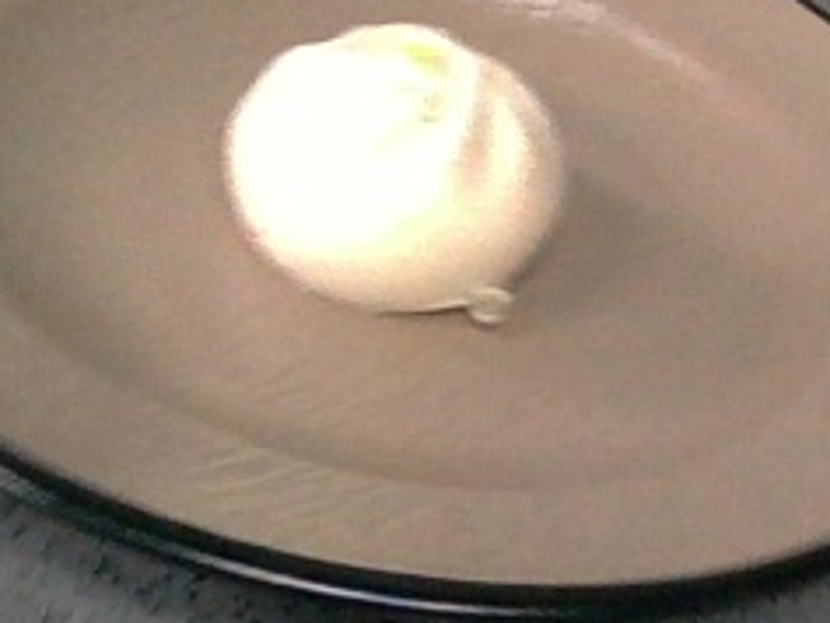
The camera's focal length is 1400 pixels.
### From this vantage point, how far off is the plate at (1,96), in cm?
24.1

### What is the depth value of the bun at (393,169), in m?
0.224

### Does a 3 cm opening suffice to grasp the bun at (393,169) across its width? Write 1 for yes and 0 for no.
0

